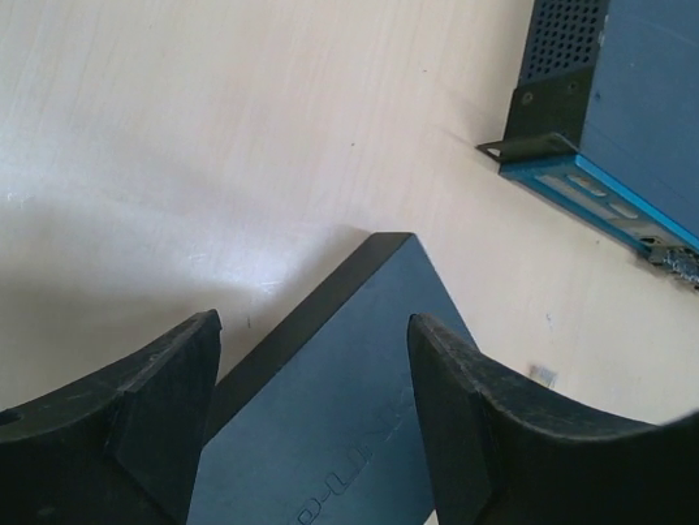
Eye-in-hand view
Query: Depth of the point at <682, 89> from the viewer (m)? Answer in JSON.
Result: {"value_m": 0.278}
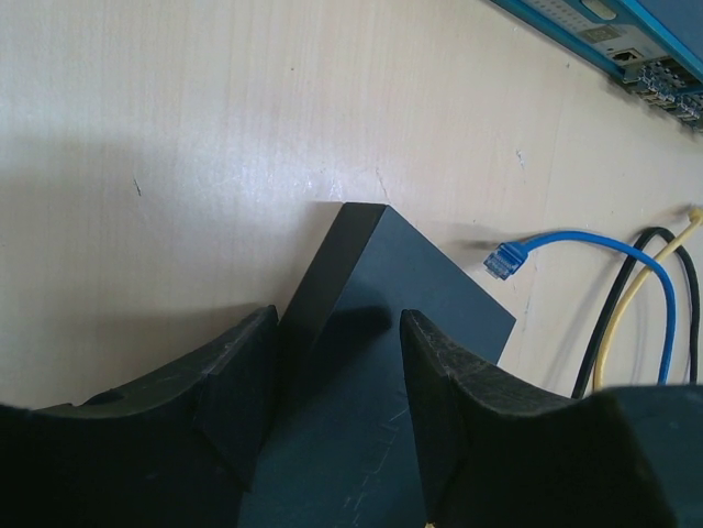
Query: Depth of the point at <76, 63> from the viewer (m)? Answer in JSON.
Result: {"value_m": 0.109}
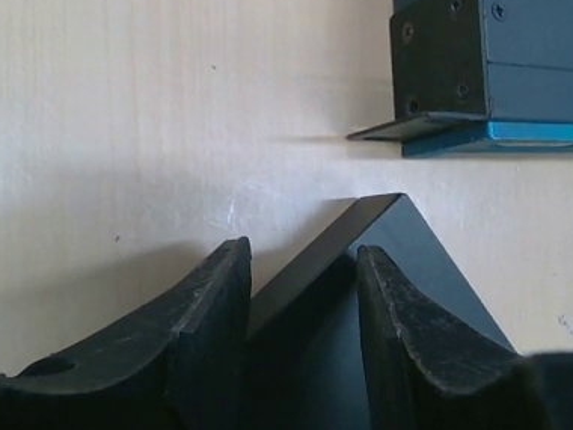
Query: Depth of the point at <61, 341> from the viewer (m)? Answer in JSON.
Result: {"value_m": 0.149}
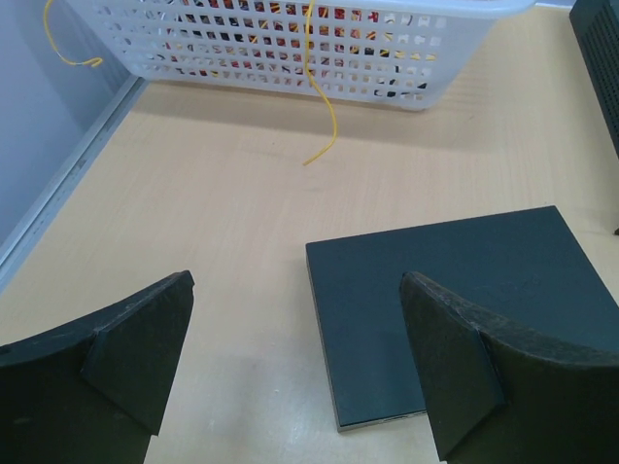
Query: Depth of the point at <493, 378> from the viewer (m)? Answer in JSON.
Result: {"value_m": 0.075}
